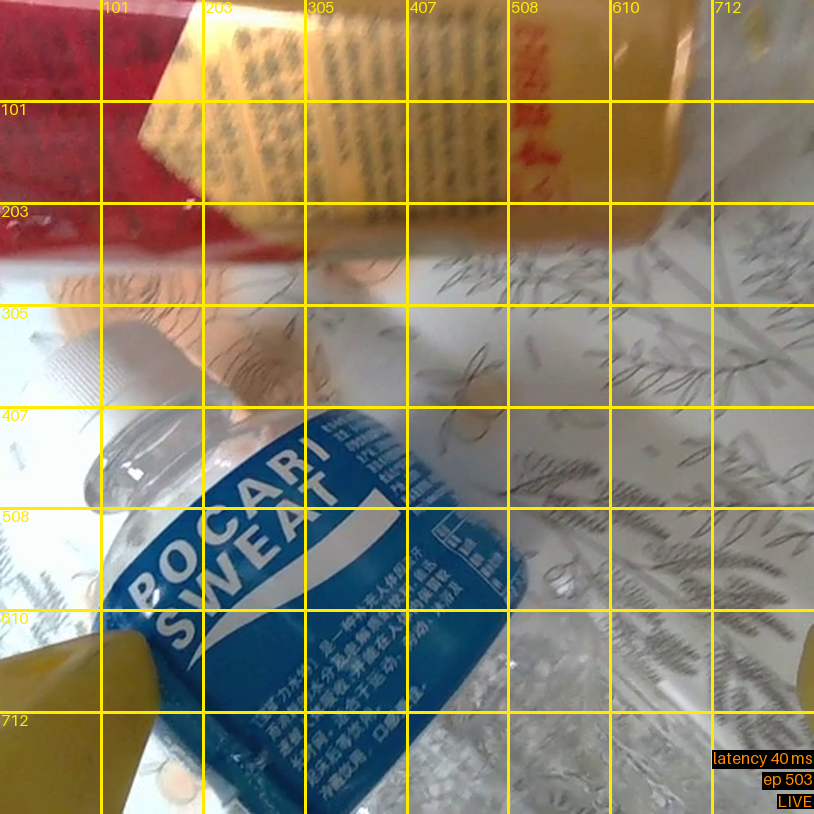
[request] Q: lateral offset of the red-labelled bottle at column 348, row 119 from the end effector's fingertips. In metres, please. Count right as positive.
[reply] -0.018
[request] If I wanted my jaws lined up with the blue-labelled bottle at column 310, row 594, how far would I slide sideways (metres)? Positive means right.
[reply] -0.023
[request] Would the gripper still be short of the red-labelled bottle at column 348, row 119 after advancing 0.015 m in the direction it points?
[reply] yes
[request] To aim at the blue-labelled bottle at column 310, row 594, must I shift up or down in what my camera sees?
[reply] up
